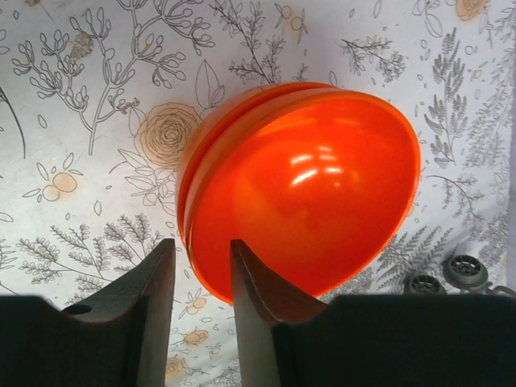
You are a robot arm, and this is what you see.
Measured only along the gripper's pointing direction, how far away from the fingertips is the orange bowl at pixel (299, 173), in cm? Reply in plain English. Along the tool axis, the orange bowl at pixel (299, 173) sits beyond the tool tip by 4.2 cm.
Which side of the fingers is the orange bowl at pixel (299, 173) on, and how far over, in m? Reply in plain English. The side-to-side move that centers the gripper on the orange bowl at pixel (299, 173) is 0.048 m to the right.
